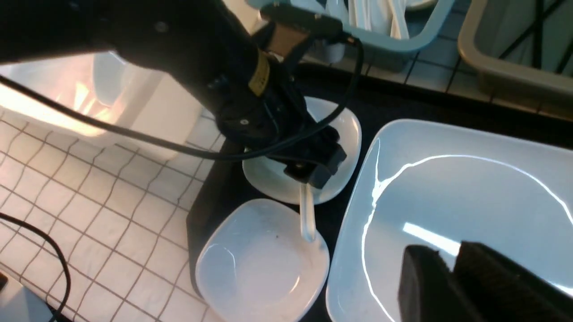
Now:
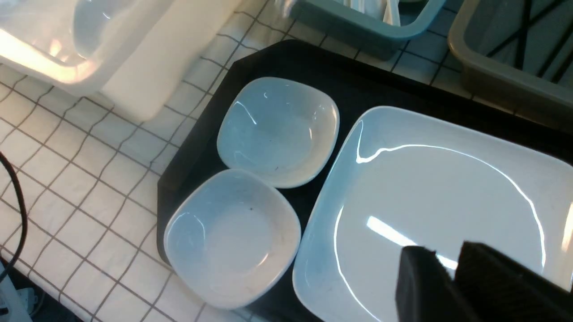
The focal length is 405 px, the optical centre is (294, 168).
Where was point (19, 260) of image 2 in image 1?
[65, 306]
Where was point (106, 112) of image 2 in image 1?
[132, 154]
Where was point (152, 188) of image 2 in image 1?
[181, 224]
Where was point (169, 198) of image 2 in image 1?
[198, 233]
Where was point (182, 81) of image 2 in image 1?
[200, 116]
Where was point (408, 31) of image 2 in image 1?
[417, 43]
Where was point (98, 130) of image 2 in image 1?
[126, 173]
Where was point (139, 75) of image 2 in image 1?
[158, 118]
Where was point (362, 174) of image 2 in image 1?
[385, 190]
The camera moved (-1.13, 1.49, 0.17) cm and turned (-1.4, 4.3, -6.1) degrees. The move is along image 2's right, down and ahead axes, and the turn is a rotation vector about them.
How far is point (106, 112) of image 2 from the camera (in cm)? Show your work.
Same point in image 1: (132, 154)
Lens distortion: small
Corrected for the turn = (132, 154) rotated by (1.4, -4.3, 6.1) degrees = (98, 124)
Parallax in y = 124 − 112 = 12 px
Pixels from centre = 124 − 168 = -44 px
Depth = (focal length × move down − pixels from centre × move ahead) / parallax = (405 × 1.49 − (-44) × 0.17) / 12 = (603.45 − (-7.48)) / 12 = 610.93 / 12 = 50.9 cm
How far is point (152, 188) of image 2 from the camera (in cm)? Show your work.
Same point in image 1: (181, 224)
Lens distortion: small
Corrected for the turn = (181, 224) rotated by (1.4, -4.3, 6.1) degrees = (143, 201)
Parallax in y = 201 − 188 = 13 px
Pixels from centre = 201 − 168 = 33 px
Depth = (focal length × move down − pixels from centre × move ahead) / parallax = (405 × 1.49 − 33 × 0.17) / 13 = (603.45 − 5.61) / 13 = 597.84 / 13 = 46.0 cm
